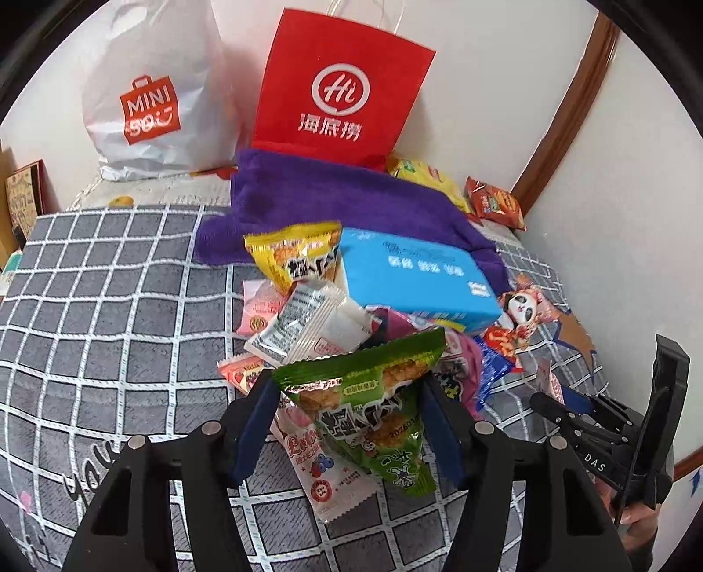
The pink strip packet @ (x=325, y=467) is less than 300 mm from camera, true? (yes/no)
Yes
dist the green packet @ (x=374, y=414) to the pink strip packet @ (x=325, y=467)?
58 mm
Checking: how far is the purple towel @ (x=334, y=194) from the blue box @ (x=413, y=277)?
227 mm
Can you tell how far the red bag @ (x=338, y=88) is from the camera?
296 mm
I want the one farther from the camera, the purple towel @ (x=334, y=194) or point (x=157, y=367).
The purple towel @ (x=334, y=194)
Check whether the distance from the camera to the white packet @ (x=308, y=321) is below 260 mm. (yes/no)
Yes
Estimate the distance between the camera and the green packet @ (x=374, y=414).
102 mm
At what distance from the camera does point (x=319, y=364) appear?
107 mm
